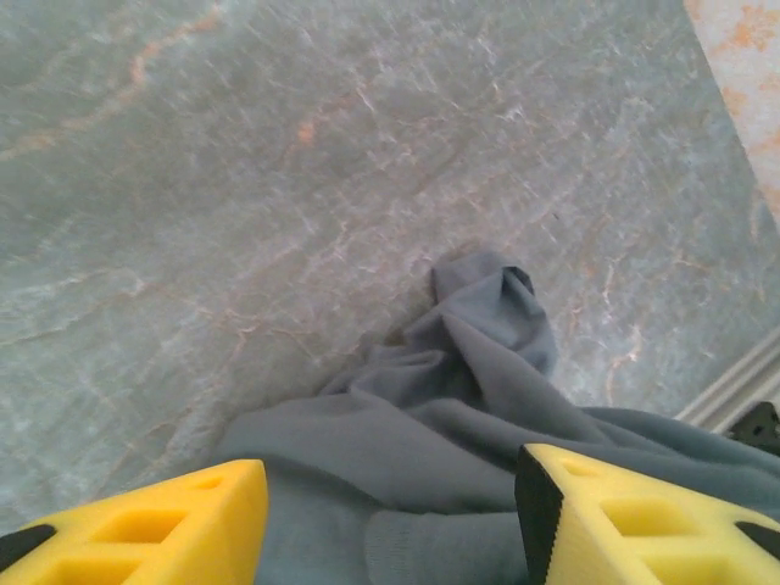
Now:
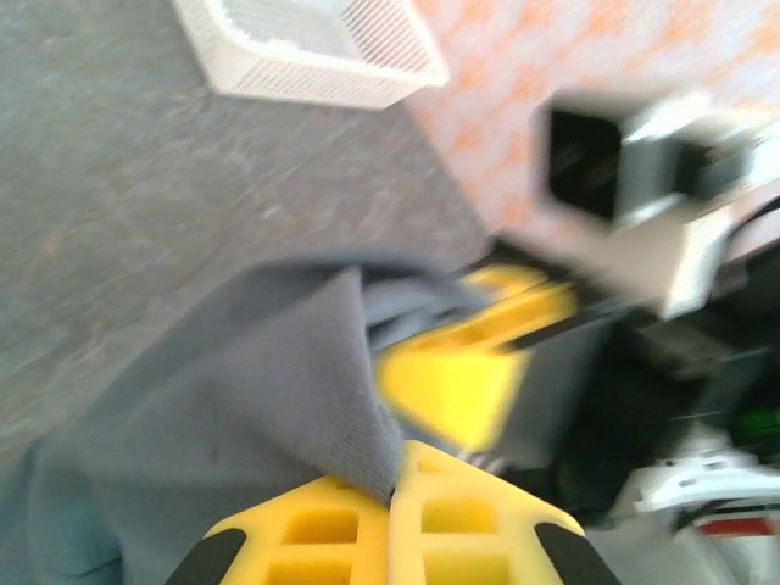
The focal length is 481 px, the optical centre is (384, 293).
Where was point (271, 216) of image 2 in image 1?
[512, 118]
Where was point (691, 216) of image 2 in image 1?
out of view
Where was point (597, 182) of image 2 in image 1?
moved
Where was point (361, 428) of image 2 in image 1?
moved
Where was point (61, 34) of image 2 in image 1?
out of view
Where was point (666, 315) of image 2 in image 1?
out of view
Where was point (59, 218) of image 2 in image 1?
[313, 104]
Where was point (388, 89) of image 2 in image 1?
out of view
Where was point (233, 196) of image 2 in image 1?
[476, 91]
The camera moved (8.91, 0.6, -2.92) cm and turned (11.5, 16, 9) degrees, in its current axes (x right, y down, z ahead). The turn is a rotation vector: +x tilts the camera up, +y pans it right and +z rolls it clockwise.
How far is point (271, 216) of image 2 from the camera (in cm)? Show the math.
In image 1: (512, 118)
Lens distortion: small
Corrected for the turn = (512, 118) rotated by (-11.5, -16, -9) degrees = (353, 218)
Disparity in x = 353 - 271 = 82 px
Pixels from centre = 353 - 384 = -31 px
Depth = (focal length * move right - pixels from centre * move ahead) / disparity = (481 * 8.91 - (-31) * (-2.92)) / 82 = (4285.71 - 90.52) / 82 = 4195.19 / 82 = 51.2 cm
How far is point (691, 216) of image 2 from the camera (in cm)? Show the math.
In image 1: out of view, so can't triangulate
Depth by eye: about 15.1 cm
